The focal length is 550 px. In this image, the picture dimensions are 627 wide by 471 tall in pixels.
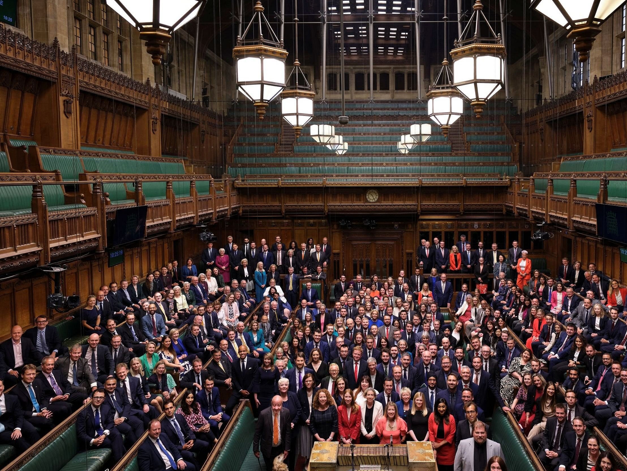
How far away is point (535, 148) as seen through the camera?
1966 centimetres

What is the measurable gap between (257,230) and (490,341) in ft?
35.6

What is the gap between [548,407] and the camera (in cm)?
637

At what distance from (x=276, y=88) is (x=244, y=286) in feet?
24.0

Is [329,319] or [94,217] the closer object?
[94,217]

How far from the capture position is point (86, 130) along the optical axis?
15.1 metres

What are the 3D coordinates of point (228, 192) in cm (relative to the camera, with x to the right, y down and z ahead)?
(-257, -132, 1737)

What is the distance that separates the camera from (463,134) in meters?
20.6

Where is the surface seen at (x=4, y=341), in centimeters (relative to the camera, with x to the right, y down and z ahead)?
(-448, 155, 868)

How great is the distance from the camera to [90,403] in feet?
22.7

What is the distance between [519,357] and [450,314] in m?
4.73

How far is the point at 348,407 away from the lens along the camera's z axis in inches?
284

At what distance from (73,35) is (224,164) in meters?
7.48

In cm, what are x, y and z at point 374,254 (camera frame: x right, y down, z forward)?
(215, 64, 1897)

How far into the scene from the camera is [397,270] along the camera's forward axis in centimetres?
1899

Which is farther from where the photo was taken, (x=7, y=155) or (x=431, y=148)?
(x=431, y=148)

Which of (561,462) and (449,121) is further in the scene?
(449,121)

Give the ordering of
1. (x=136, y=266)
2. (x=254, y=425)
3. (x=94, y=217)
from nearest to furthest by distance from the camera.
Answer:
(x=254, y=425), (x=94, y=217), (x=136, y=266)

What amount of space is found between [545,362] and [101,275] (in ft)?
30.9

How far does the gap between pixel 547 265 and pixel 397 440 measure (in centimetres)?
1222

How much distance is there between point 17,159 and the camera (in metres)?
11.5

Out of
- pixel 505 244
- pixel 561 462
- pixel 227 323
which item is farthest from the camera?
pixel 505 244

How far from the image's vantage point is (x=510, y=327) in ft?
38.0
